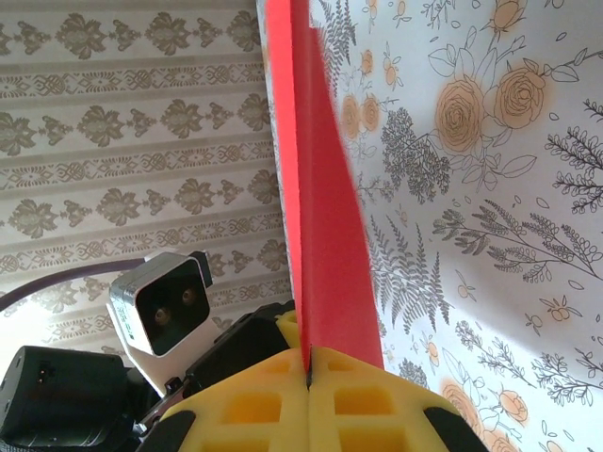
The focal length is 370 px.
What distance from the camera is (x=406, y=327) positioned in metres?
0.303

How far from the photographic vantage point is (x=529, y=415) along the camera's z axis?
0.622ft

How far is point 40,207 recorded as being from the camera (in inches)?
24.67

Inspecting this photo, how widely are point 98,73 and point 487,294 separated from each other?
676 mm

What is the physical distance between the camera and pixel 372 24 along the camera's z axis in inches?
10.79

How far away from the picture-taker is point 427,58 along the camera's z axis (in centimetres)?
22.1

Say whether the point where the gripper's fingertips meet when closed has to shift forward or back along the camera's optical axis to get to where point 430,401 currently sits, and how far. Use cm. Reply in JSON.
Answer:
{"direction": "back", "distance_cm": 2.9}

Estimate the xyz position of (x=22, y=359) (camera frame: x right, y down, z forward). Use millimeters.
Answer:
(-164, 78, 212)

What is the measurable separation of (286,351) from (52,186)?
0.696 meters

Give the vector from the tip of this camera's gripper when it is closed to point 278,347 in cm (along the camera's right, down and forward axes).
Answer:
(-1.7, 4.1, 13.7)

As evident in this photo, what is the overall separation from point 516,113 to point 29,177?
718mm

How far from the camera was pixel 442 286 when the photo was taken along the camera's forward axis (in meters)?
0.246

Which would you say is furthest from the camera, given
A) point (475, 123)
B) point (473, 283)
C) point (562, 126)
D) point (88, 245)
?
point (88, 245)

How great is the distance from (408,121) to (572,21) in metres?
0.118

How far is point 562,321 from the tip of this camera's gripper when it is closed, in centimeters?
13.3

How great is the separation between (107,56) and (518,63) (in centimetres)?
65.6

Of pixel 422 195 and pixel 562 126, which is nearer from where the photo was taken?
pixel 562 126

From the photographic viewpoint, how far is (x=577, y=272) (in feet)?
0.497

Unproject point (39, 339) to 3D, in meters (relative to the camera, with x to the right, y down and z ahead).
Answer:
(-0.484, 0.208, 0.663)

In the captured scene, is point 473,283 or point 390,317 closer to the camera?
point 473,283

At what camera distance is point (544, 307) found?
17.0 cm

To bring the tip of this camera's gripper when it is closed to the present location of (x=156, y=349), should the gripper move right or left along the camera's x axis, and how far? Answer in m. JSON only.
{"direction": "left", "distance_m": 0.075}

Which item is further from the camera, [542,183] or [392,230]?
[392,230]

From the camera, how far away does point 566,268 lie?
0.511 feet

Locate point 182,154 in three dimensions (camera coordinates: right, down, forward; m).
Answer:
(-0.224, -0.130, 0.674)

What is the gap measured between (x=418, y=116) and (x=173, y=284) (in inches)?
7.15

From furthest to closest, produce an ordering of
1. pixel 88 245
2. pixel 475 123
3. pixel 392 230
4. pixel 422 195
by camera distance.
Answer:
pixel 88 245
pixel 392 230
pixel 422 195
pixel 475 123
